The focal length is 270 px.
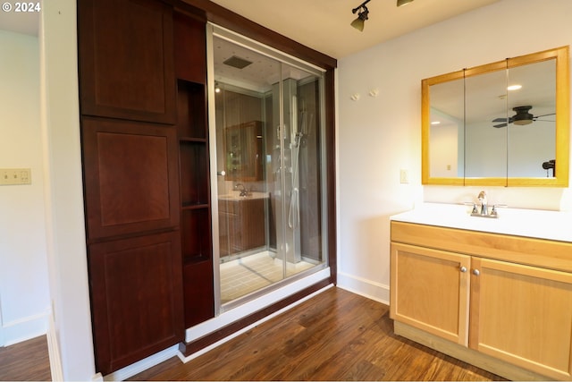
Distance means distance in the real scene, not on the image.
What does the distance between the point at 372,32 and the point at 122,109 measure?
78.3 inches

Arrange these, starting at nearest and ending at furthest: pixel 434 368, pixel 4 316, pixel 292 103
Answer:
pixel 434 368 < pixel 4 316 < pixel 292 103

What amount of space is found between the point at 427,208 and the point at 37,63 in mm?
3299

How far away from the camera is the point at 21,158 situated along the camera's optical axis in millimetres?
2025

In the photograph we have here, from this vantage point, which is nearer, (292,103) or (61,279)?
(61,279)

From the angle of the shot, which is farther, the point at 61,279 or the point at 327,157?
the point at 327,157

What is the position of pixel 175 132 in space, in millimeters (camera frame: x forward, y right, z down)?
(1670, -694, -365)

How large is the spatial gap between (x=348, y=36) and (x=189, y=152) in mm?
1658

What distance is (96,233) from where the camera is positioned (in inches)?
55.4

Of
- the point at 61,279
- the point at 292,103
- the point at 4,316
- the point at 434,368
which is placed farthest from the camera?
the point at 292,103

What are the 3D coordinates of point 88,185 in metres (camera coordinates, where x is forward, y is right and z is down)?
(1.38, -1.03, -0.03)

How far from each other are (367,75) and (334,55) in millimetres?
407

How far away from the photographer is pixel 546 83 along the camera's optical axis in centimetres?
168

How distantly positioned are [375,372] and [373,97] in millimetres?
2192

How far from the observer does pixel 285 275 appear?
8.82ft

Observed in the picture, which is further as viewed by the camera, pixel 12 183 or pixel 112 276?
pixel 12 183

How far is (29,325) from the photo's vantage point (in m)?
2.07

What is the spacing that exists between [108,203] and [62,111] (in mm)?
497

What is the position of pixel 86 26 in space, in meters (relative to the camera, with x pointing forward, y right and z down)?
(1.36, -1.02, -0.84)

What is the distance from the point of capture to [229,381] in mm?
1576

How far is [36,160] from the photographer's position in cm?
208

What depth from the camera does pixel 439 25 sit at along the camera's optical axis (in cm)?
209

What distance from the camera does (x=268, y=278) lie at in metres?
2.61
